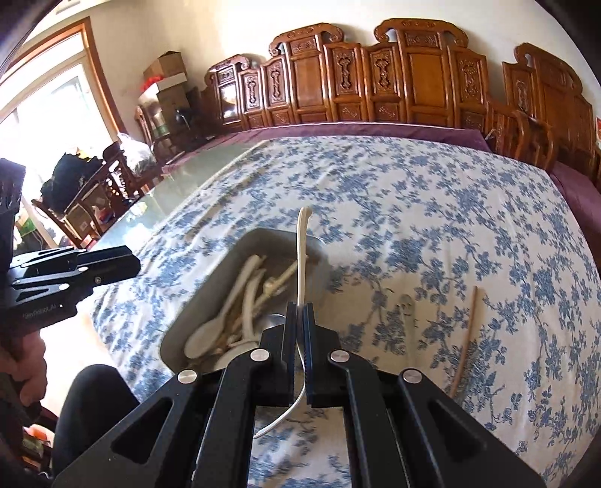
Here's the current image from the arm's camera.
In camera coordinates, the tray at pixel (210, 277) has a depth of 0.263m.
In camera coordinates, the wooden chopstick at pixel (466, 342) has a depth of 0.182m.
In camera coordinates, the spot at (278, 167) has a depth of 0.567m.
